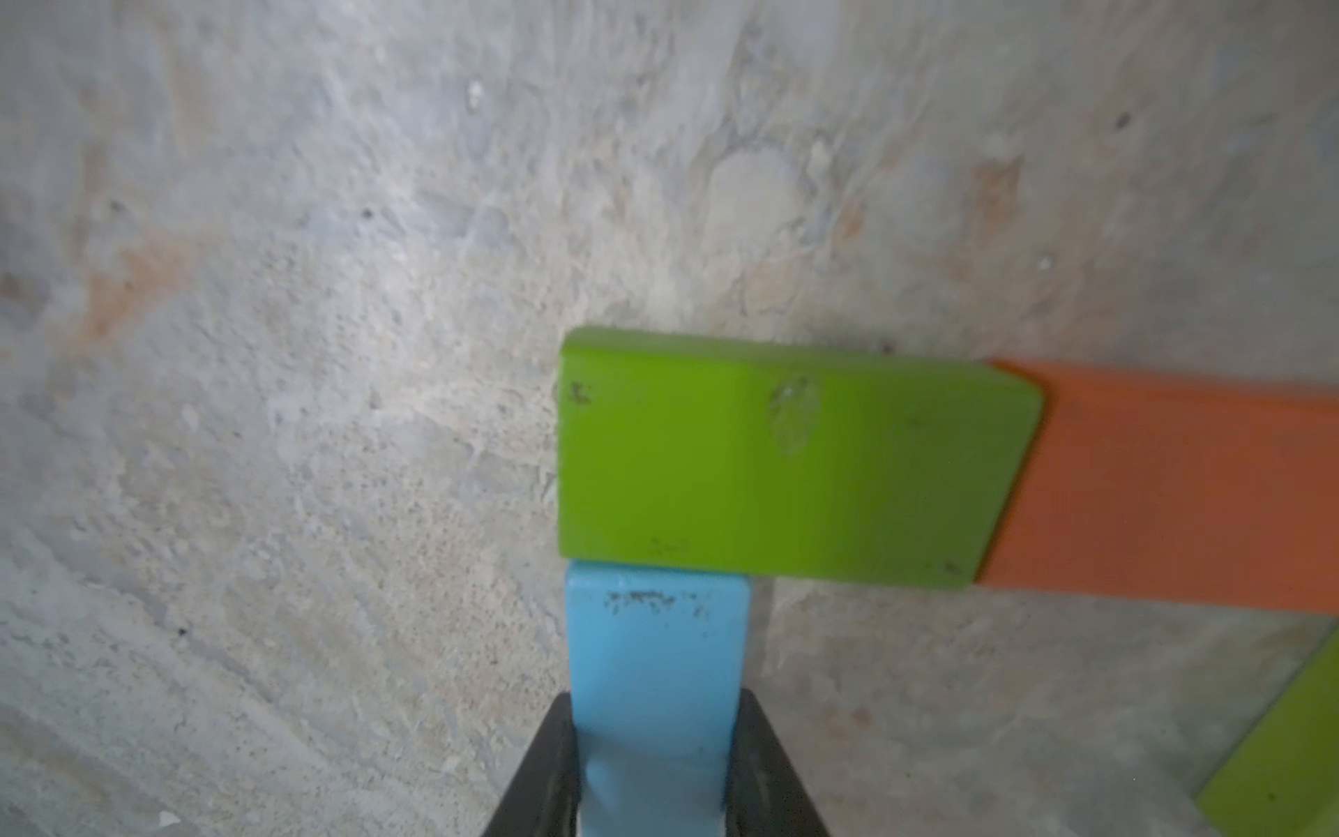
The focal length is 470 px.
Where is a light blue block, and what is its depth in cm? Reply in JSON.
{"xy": [657, 626], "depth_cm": 7.2}
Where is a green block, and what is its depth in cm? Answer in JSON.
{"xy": [746, 457], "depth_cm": 6.2}
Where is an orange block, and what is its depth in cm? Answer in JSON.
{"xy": [1178, 486], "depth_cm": 6.2}
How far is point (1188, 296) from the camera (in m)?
0.072
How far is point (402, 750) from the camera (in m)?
0.111
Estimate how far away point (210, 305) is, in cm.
7.4
